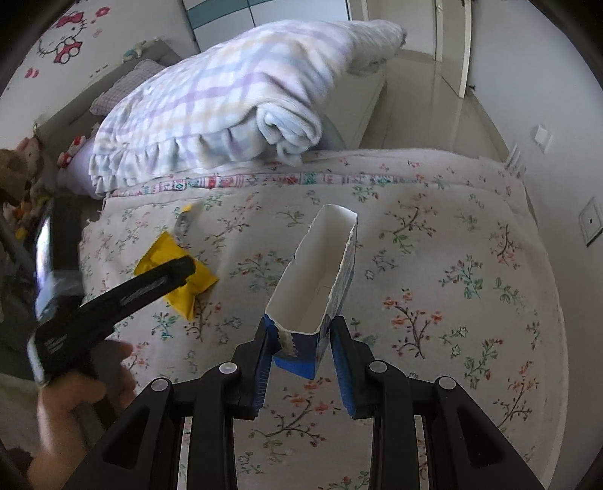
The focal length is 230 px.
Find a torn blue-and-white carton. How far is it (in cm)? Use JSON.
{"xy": [316, 279], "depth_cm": 12.1}
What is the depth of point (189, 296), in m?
0.213
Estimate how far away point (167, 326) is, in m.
0.211
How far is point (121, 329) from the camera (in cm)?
21.7
